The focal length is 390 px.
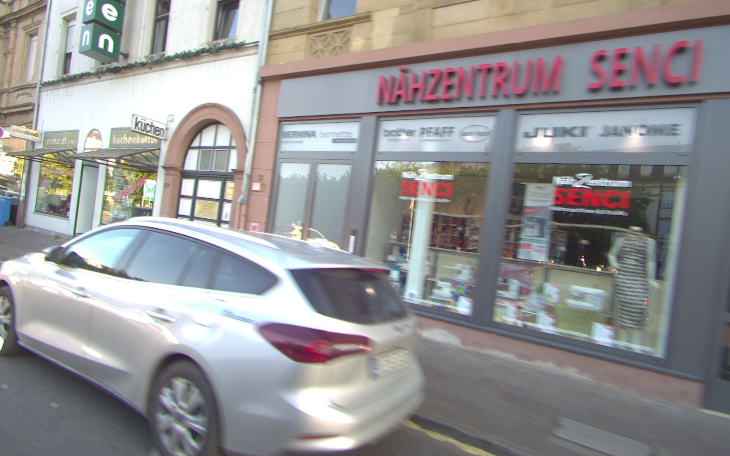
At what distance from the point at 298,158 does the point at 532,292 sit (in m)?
5.04

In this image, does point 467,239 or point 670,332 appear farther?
point 467,239

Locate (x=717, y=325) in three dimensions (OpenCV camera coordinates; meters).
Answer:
(4.10, 1.09, 4.45)

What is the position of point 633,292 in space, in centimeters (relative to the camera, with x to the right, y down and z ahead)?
(362, 84, 519)

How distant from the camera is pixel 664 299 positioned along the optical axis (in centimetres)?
561

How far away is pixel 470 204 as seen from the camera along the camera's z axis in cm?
933

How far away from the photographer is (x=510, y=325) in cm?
599

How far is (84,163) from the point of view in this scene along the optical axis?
41.7ft

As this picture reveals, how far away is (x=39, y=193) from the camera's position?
14.2 meters

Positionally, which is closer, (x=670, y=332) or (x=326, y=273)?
(x=326, y=273)

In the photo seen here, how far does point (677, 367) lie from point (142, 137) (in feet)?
40.7

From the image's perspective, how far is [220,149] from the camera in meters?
9.55

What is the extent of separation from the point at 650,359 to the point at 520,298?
6.97ft

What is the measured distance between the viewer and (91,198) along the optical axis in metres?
12.9

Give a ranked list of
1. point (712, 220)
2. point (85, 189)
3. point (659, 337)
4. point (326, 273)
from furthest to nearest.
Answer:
point (85, 189)
point (659, 337)
point (712, 220)
point (326, 273)

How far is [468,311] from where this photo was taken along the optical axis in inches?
234

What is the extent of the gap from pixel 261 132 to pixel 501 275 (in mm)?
5741

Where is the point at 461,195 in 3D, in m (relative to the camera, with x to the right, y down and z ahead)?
(2.39, -0.77, 9.63)

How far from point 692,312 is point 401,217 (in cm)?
538

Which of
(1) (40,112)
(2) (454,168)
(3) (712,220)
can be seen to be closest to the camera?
(3) (712,220)

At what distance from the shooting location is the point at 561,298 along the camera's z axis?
6.40 meters

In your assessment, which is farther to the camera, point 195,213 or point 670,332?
point 195,213

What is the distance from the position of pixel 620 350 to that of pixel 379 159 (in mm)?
4897
